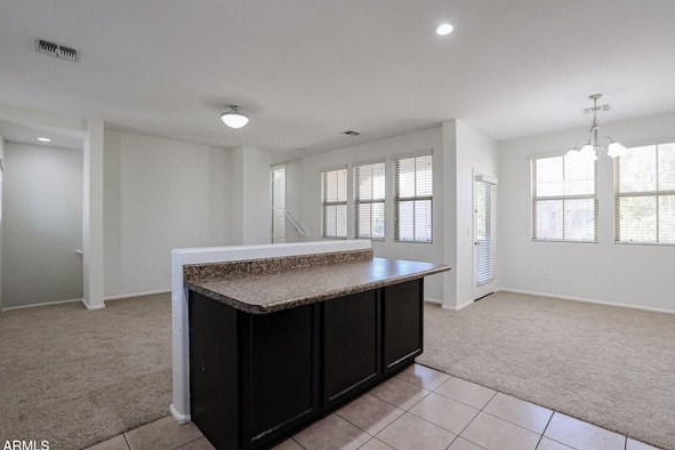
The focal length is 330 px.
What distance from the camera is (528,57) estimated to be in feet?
9.35

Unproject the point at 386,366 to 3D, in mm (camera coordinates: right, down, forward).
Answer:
(371, 1069, 2510)

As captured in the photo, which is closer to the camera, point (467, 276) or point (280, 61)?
point (280, 61)

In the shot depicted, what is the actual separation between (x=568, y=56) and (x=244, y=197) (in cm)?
505

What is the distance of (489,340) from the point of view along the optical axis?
3436 millimetres

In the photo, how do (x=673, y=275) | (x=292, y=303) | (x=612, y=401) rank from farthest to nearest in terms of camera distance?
(x=673, y=275) > (x=612, y=401) > (x=292, y=303)

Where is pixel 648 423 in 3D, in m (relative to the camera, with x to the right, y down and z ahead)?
(1.90, 1.21, 2.06)

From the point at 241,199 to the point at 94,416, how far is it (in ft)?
14.6

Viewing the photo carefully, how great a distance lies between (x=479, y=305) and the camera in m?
4.83

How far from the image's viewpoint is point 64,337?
3.44 meters

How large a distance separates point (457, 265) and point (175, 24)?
412cm

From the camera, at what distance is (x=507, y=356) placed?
304cm

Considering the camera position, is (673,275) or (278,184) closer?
(673,275)

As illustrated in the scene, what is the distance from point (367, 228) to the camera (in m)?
6.09

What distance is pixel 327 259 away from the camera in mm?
2755

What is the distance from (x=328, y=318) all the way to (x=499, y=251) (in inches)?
189

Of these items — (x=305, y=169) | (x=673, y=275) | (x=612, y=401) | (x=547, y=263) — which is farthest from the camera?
(x=305, y=169)

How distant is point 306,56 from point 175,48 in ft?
3.48

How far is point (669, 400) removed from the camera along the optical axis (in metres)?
2.32

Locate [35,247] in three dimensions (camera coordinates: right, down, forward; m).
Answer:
(-4.63, 0.34, 5.00)

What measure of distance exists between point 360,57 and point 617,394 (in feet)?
10.6

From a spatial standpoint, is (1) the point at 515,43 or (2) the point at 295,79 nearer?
(1) the point at 515,43

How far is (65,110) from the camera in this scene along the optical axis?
408cm
